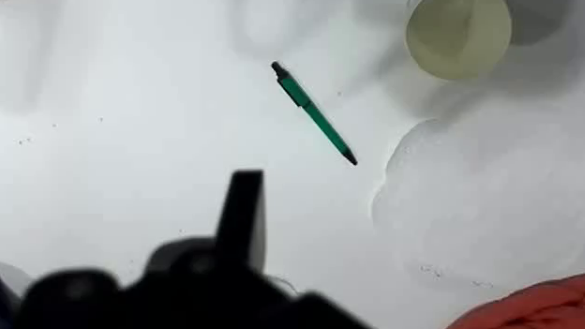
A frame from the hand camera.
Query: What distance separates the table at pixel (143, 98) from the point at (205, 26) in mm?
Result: Roughly 102 mm.
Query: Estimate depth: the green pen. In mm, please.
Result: Roughly 705 mm.
